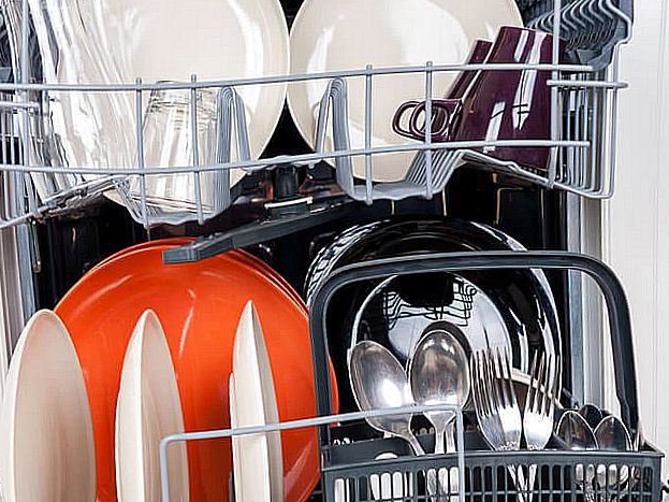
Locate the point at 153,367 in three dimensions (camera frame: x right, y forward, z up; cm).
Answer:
(-13, 79, -9)

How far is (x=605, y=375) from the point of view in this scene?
3.28 feet

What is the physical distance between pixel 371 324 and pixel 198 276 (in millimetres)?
164

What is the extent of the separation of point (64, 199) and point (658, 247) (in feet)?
2.18

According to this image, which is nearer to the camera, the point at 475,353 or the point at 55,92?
the point at 55,92

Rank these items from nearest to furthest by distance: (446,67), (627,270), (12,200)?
1. (446,67)
2. (12,200)
3. (627,270)

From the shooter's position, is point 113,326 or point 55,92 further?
point 113,326

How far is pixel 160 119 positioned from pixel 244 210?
0.20 m

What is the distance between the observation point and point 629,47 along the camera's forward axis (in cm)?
114

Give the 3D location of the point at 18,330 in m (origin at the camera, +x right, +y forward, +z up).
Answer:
(-0.29, 0.98, -0.07)

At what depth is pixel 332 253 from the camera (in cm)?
103

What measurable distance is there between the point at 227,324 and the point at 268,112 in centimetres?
19

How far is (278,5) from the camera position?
3.13 ft

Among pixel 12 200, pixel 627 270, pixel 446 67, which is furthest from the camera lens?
pixel 627 270

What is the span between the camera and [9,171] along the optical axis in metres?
0.73

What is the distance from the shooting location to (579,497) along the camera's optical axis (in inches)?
28.4

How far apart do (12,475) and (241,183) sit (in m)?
0.35

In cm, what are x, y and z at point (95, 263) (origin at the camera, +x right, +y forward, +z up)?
(-23, 101, -1)

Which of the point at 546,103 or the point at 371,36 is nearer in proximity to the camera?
the point at 546,103

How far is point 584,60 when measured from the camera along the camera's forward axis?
0.84 meters

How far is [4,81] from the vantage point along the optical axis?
85 cm

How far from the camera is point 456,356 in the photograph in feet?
2.98

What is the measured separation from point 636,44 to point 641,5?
0.04 metres
